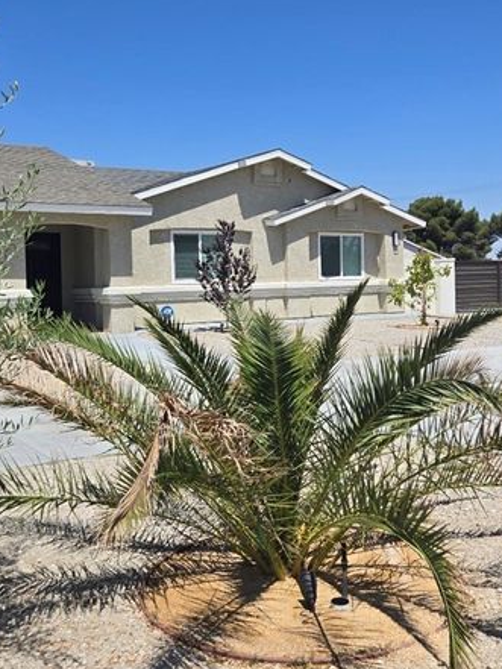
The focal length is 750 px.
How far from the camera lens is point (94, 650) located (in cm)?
420

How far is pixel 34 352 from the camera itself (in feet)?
14.2

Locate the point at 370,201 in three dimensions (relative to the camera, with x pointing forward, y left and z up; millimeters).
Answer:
(23926, -3869, 4308)

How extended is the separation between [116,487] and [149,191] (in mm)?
15795

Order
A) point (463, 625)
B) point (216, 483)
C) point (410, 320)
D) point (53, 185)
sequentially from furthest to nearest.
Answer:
point (410, 320) > point (53, 185) > point (216, 483) > point (463, 625)

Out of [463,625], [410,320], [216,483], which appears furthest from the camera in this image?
[410,320]

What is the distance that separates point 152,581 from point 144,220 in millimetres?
16084

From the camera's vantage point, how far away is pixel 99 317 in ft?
63.9

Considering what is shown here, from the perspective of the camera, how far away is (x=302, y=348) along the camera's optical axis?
4.93 metres

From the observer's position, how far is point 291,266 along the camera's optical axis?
74.7 feet

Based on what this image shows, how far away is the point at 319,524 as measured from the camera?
14.8ft

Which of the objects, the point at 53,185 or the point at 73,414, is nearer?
the point at 73,414

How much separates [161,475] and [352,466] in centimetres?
114

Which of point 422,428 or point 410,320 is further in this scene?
point 410,320

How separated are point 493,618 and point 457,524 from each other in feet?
5.49

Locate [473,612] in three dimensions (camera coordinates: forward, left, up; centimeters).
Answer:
(456, -133, -165)

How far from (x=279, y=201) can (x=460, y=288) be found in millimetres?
10038

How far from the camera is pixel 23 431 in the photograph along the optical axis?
9454 millimetres

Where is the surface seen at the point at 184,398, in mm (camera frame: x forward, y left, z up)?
(4603, 401, -381)

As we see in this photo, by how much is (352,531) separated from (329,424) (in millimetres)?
765

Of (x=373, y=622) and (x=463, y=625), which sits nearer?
(x=463, y=625)

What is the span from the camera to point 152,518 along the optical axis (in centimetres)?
579

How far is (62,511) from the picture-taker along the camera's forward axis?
6346 mm
